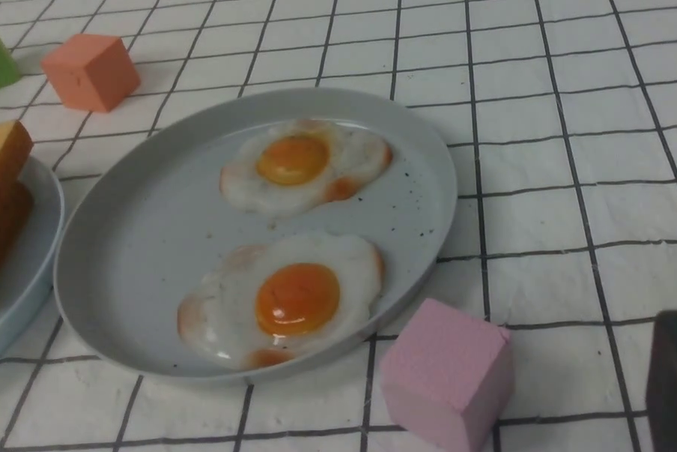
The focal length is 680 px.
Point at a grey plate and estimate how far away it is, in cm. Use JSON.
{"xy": [130, 228], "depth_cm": 34.5}
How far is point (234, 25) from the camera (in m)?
0.50
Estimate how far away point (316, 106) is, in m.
0.39
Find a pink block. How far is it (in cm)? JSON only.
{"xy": [446, 372], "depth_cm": 22.6}
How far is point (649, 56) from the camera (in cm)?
40.3
